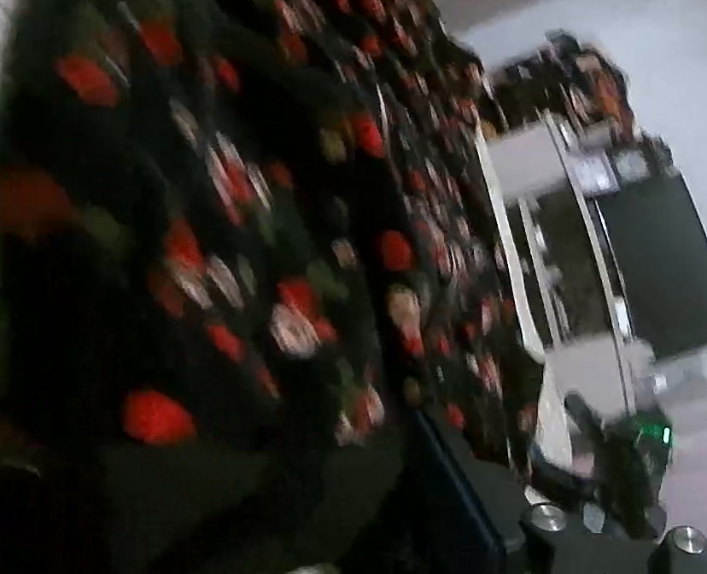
Question: Quick one: depth of the spot at pixel (541, 486)? Use m.
Answer: ~0.46 m

Question: Distance from the spot at pixel (376, 356) to the spot at pixel (584, 393)? Use m.
Answer: ~1.71 m

Question: What distance separates the spot at pixel (399, 60) from the camera? Use m.
Answer: ~0.37 m

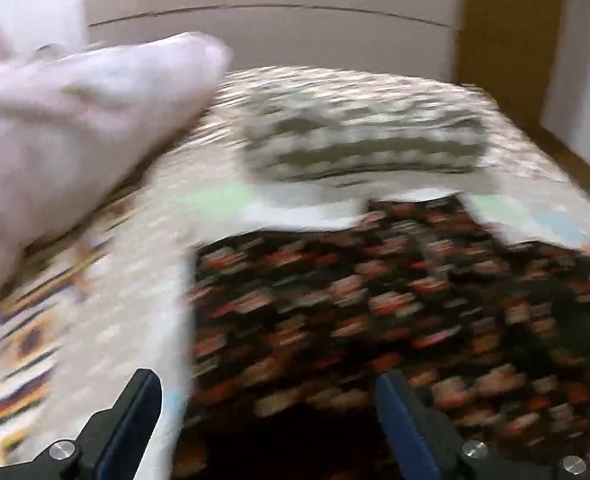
Question: Quick one: depth of the spot at pixel (187, 108)? Use m.
Answer: ~0.68 m

Question: Distance from the spot at pixel (477, 45) to the spot at pixel (63, 39)? Use m.
Answer: ~2.78 m

Question: What distance separates the spot at pixel (416, 173) from the camera? Use m.
Answer: ~0.58 m

